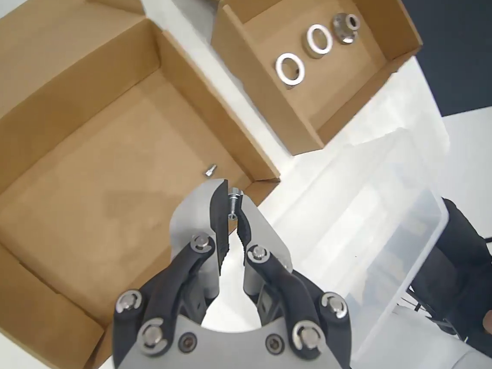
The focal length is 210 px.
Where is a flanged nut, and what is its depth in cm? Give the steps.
Location: (345, 26)
Endpoints: (343, 44), (347, 14)
Apparent size = sqrt((347 - 343)^2 + (44 - 14)^2) = 30 px
Physical size ≈ 4.8 cm
Distance = focal length * physical size / apparent size = 210 * 4.8 / 30 = 33.6 cm
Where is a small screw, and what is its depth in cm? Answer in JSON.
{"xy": [233, 197], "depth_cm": 13.3}
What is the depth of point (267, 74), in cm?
24.8
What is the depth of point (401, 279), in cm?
31.3
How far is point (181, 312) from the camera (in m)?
0.07
